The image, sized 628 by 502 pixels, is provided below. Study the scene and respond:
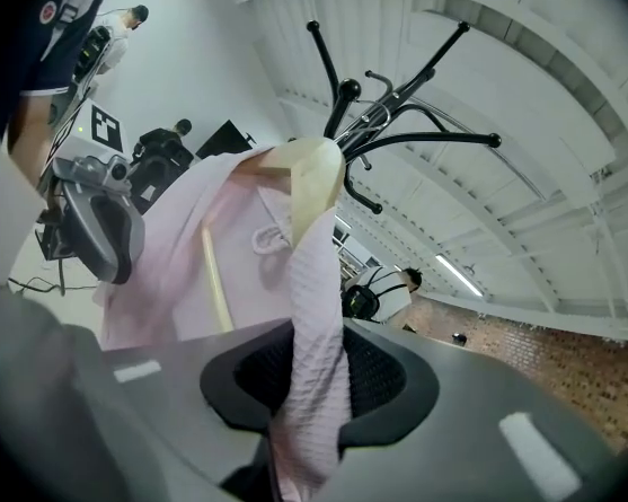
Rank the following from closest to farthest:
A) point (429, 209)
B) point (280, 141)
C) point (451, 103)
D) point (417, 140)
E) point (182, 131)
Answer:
point (417, 140) → point (451, 103) → point (182, 131) → point (429, 209) → point (280, 141)

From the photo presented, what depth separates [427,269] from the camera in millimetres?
4065

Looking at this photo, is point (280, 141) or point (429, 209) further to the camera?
point (280, 141)

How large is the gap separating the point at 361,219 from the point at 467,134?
14.260 ft

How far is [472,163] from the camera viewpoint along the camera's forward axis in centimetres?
118.3

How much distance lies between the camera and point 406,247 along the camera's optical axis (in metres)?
4.236

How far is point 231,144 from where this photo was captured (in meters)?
2.298

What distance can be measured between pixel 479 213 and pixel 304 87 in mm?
3097

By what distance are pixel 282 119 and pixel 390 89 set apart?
372.1 cm

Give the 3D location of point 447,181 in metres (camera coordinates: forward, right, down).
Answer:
(1.609, 1.591, -0.820)

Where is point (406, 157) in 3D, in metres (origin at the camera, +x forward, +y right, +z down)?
(1.770, 1.146, -1.158)

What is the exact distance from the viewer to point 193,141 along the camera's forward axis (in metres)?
2.159

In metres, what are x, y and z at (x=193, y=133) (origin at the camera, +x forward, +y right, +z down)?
(2.070, -1.969, -1.828)

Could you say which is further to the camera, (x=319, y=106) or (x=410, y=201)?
(x=410, y=201)

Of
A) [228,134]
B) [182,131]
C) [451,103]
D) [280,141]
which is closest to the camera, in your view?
[451,103]

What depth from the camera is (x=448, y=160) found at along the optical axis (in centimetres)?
142.4

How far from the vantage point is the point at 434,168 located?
65.27 inches

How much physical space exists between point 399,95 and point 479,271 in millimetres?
3741

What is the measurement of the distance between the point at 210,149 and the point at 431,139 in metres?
2.924

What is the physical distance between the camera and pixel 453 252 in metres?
2.726

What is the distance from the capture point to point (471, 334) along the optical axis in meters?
2.457

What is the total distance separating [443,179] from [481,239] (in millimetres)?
1175
